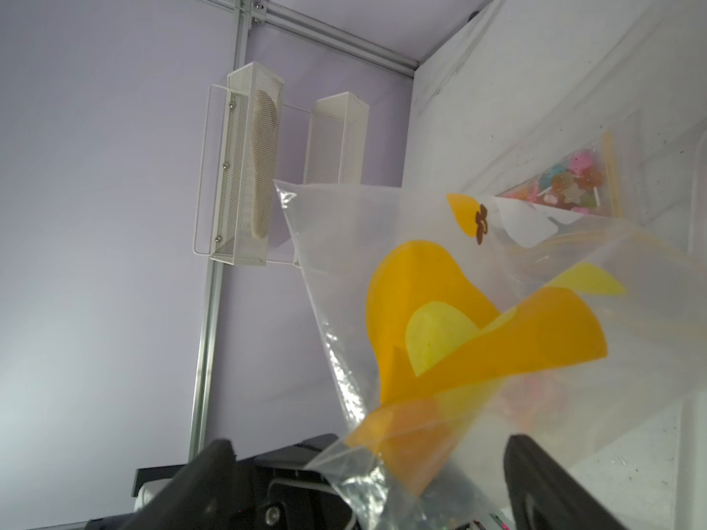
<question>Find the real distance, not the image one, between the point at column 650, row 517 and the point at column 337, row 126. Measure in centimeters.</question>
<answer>66.2cm</answer>
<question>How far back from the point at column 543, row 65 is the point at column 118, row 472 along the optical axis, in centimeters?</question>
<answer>23.2cm</answer>
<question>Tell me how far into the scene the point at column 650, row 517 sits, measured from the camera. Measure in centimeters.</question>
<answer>26.9cm</answer>
